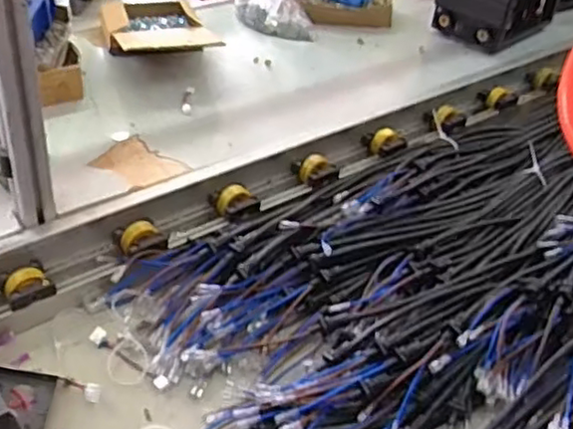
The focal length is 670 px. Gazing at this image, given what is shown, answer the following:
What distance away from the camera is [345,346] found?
760 mm

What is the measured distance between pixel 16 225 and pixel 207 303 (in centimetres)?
25.1

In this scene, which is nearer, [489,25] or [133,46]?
[133,46]

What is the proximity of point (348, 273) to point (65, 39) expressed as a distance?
23.92 inches

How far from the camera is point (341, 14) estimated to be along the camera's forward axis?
137.6 cm

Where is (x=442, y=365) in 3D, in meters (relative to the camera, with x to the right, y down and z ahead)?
(0.170, 0.165, 0.744)

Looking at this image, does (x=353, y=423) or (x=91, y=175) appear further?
(x=91, y=175)

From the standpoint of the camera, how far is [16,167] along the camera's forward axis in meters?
0.734

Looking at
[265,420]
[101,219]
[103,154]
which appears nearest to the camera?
[265,420]

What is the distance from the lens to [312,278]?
827 mm

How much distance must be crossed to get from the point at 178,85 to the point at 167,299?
438mm

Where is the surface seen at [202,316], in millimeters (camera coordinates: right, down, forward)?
(-98, 118, 777)

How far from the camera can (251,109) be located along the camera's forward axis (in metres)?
1.055

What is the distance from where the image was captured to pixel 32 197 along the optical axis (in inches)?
30.36

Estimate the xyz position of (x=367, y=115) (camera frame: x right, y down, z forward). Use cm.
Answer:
(12.7, -15.6, 105.8)

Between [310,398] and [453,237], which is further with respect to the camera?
[453,237]

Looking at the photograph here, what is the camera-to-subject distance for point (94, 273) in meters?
0.811

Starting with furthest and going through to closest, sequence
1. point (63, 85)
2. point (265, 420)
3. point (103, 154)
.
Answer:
point (63, 85) → point (103, 154) → point (265, 420)

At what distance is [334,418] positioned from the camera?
2.302 ft

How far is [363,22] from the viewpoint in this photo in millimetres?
1387

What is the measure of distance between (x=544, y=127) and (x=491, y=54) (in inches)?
8.03

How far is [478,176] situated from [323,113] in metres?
0.260

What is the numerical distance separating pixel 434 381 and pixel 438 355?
0.093ft
